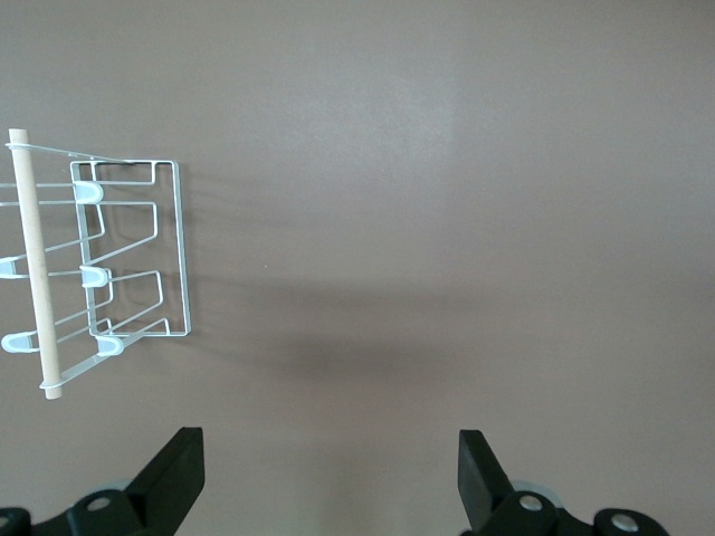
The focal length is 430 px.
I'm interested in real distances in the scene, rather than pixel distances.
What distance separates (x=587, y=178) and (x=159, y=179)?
0.529m

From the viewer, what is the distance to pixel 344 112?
51.8 cm

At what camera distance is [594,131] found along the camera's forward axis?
1.691ft

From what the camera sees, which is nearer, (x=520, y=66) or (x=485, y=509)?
(x=485, y=509)

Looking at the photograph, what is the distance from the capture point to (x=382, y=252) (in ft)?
1.803

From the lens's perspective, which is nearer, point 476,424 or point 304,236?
point 304,236

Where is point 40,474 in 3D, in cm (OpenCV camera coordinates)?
(-46.4, 29.2, 62.3)

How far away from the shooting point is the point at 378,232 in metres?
0.545

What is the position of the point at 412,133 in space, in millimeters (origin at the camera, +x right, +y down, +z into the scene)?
(62, -168, 521)

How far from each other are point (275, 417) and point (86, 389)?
0.265 m

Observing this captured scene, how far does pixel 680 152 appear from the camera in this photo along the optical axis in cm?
51.8

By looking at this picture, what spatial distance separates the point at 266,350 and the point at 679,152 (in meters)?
0.572

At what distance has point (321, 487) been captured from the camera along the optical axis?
24.24 inches

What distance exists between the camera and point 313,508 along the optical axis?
622mm

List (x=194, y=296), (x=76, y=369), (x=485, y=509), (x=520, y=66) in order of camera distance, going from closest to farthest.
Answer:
(x=485, y=509)
(x=76, y=369)
(x=520, y=66)
(x=194, y=296)

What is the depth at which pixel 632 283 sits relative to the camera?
0.549 m

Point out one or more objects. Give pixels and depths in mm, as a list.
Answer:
- rack [130,257]: 558 mm

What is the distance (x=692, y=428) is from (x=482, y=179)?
448mm
